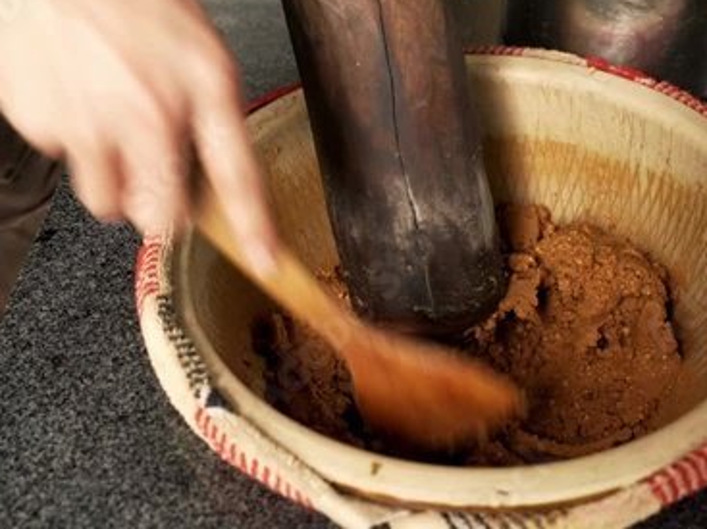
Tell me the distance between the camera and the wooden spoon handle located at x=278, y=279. 69 cm
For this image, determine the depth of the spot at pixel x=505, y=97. 84 cm
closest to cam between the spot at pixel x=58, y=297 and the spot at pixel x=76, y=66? the spot at pixel x=76, y=66
